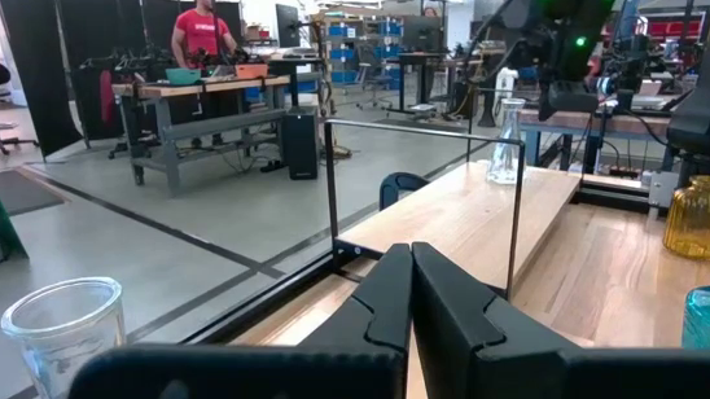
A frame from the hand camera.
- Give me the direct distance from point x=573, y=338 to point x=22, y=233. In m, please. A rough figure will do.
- 3.3 m.
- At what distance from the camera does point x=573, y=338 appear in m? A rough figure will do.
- 0.4 m.
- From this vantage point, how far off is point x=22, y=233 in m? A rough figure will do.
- 2.7 m.
